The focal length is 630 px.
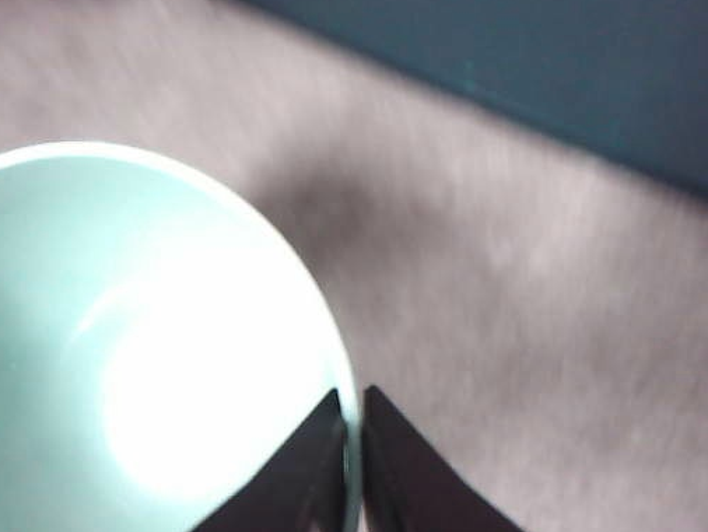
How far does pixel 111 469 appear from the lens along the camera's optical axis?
173mm

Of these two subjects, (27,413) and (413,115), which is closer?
(27,413)

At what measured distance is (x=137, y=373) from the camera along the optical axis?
0.579 ft

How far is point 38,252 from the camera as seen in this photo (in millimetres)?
160

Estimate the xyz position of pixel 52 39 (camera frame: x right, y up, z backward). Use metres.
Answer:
(-0.118, 0.089, -0.247)

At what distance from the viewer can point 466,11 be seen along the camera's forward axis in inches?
8.36

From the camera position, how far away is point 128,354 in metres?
0.177

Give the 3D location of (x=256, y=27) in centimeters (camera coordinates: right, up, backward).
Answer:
(-3.6, 8.8, -23.0)

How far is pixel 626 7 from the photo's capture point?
0.202m

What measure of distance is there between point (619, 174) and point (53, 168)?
0.158 meters

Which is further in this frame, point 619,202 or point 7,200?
point 619,202

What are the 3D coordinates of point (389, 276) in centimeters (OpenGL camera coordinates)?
(1.1, -0.3, -20.3)

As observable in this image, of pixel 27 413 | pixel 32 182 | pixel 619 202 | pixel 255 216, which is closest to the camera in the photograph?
pixel 255 216

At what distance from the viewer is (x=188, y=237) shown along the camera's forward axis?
160 millimetres

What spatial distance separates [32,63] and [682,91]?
23.3 cm

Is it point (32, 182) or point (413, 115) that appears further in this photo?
point (413, 115)

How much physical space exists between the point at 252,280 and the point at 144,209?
0.107 ft

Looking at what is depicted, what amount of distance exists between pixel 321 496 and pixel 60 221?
104 millimetres

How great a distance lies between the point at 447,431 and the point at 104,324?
0.104 meters

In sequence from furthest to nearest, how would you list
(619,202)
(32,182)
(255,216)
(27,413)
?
(619,202) → (27,413) → (32,182) → (255,216)

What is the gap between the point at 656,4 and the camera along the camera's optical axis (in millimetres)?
200

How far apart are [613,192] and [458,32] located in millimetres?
73

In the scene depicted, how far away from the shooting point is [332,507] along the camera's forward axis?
0.098 m
